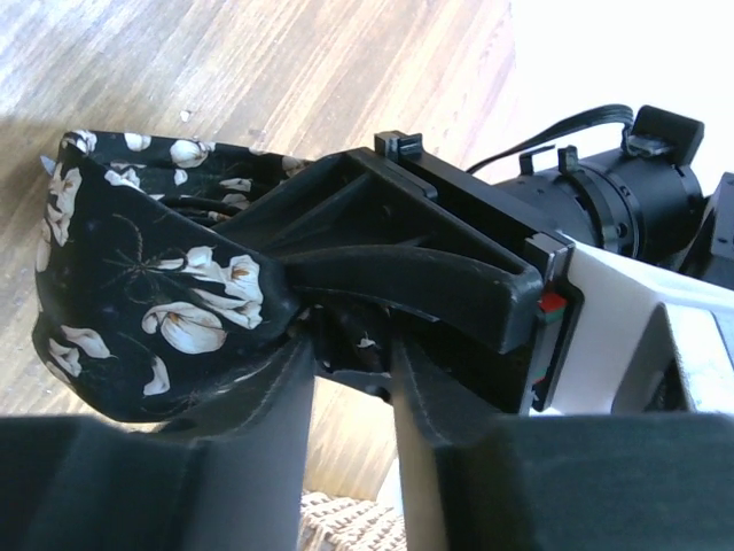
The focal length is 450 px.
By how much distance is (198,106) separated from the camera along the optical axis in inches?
9.47

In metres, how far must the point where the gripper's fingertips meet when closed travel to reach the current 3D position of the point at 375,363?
0.013

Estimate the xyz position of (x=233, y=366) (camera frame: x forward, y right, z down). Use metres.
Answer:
(0.135, -0.041, 0.027)

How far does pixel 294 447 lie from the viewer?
0.104 metres

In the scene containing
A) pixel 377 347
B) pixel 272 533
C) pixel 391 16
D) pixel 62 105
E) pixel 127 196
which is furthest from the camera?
pixel 391 16

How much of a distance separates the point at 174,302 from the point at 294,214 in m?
0.057

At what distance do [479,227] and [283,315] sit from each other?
66 millimetres

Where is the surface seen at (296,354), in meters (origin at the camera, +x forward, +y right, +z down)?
(0.118, -0.019, 0.020)

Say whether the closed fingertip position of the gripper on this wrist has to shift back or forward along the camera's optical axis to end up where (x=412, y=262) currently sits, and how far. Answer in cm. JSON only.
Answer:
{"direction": "back", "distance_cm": 2.8}

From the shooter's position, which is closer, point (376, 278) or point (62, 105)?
point (376, 278)

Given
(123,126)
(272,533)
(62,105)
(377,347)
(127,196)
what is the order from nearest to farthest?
(272,533) → (127,196) → (377,347) → (62,105) → (123,126)

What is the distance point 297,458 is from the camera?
0.109 meters

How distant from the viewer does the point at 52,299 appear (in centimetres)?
13.2

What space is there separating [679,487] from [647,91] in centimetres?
73.8

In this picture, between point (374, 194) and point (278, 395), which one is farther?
point (374, 194)

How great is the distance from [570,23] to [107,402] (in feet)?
2.204

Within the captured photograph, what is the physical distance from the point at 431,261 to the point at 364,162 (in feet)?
0.201

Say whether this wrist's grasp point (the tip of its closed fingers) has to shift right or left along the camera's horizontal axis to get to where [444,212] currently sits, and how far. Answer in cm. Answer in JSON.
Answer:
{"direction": "right", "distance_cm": 2.8}

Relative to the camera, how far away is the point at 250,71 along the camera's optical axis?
261mm

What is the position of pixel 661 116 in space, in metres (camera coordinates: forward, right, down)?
(0.190, 0.125, -0.069)

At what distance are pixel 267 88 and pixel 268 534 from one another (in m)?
0.258

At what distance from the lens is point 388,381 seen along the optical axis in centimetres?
15.3

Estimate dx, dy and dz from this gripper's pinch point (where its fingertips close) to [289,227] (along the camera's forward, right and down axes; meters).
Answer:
(0.003, -0.021, -0.036)

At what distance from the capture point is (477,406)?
83 mm

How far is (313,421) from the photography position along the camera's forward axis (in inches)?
17.08

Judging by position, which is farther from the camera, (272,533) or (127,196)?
(127,196)

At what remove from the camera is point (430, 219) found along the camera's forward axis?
135 millimetres
